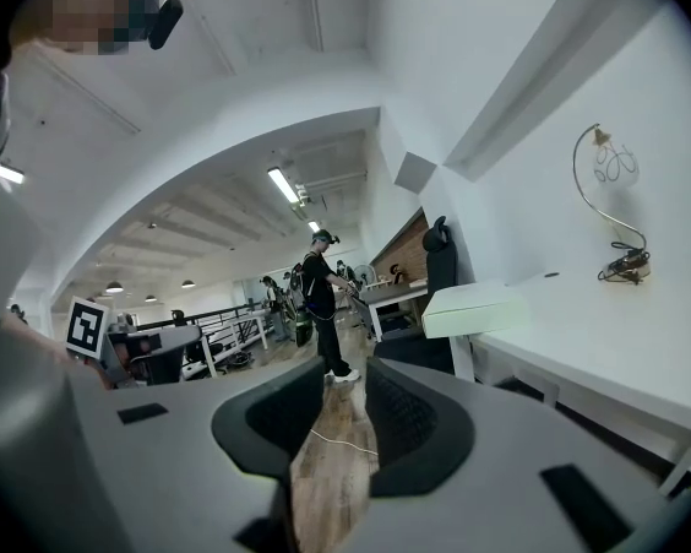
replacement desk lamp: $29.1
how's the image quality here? a bit soft, with wide-angle distortion
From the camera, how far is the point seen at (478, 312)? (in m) 0.34 meters
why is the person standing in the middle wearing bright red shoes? they aren't red, the shoes are white.
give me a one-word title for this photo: workspace
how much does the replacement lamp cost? $29.1
